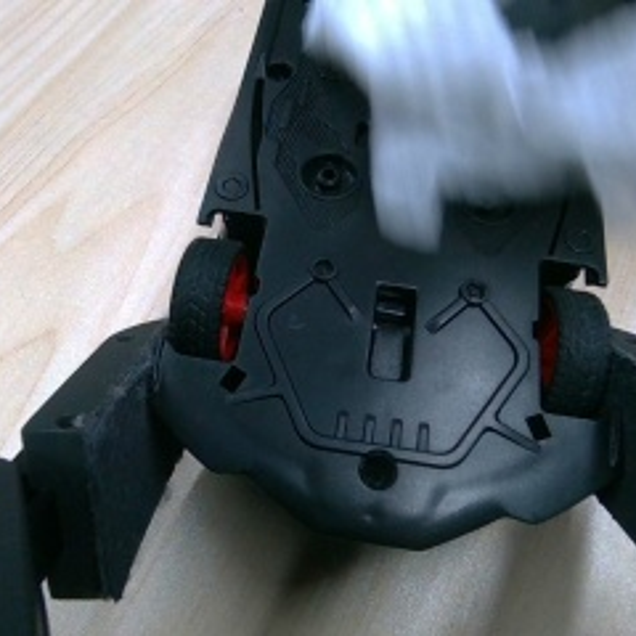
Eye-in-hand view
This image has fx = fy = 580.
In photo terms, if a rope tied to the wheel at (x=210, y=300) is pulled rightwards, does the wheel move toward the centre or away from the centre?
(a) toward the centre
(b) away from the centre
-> (a)
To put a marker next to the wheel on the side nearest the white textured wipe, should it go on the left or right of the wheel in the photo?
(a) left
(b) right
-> (b)
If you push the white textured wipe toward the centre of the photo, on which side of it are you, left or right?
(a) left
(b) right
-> (b)
